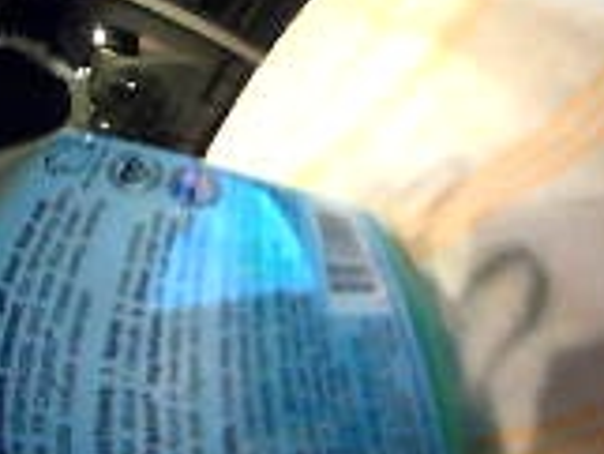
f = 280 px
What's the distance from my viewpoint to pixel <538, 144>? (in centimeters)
About 6.3 cm
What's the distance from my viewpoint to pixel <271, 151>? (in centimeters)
About 20.4 cm
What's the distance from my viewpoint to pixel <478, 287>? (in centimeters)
About 6.9 cm
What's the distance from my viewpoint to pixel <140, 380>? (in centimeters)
About 3.7 cm
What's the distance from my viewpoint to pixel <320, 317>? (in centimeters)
About 6.1 cm
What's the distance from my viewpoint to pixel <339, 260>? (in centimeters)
About 7.7 cm
